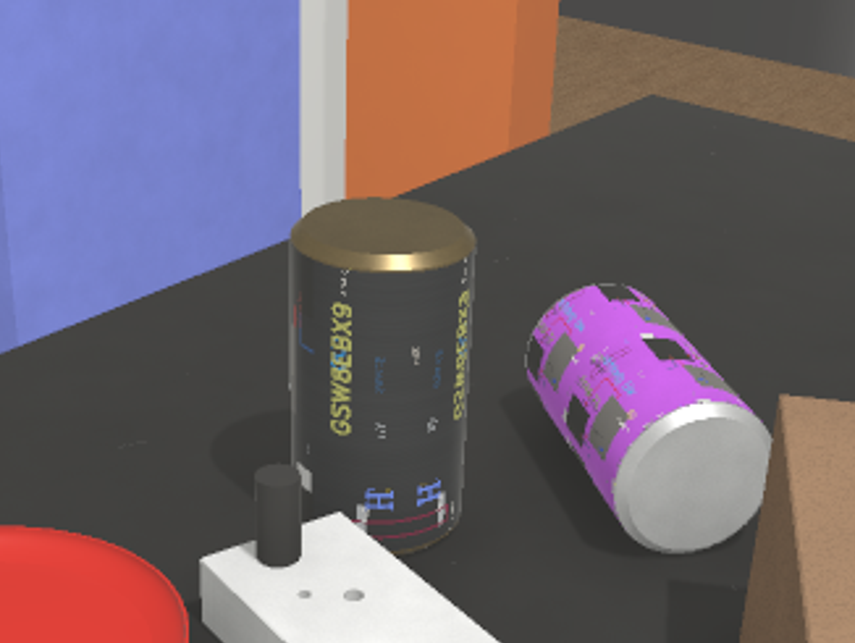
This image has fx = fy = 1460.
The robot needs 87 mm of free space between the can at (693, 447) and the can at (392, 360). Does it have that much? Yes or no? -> no
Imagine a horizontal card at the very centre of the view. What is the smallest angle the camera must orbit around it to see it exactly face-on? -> about 66°
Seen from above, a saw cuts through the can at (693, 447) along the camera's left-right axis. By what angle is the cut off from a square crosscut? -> about 14°
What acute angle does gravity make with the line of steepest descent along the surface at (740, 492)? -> about 0°
